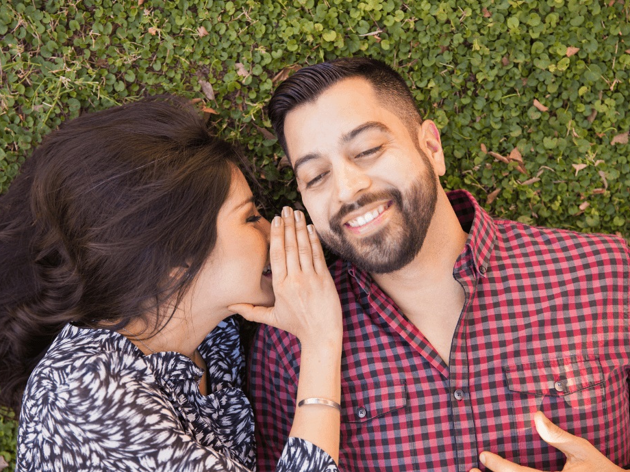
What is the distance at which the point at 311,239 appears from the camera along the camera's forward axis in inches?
102

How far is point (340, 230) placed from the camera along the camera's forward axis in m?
2.36

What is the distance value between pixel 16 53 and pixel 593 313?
10.9 feet

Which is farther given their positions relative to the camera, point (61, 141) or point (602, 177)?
point (602, 177)

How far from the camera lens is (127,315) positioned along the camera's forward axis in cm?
243

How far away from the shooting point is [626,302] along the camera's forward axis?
2396 millimetres

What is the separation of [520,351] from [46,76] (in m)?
2.91

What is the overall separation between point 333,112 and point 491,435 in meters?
1.59

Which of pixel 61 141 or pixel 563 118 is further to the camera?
pixel 563 118

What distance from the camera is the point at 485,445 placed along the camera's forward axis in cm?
227

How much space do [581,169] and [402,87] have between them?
48.3 inches

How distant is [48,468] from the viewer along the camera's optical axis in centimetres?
211

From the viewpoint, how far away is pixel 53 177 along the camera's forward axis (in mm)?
2311

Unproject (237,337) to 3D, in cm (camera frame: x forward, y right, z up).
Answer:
(301, -45, -59)

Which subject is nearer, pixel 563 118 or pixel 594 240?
pixel 594 240

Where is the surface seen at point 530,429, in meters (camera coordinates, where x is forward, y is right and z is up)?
(2.29, 0.96, -0.86)

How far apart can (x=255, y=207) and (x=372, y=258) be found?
0.66 meters

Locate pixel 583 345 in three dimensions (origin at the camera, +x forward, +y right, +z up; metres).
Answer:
(2.34, 1.22, -0.50)

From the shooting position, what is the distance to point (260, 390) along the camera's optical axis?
2.77 metres

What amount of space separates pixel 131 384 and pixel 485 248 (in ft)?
5.53

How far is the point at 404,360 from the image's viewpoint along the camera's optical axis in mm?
2400
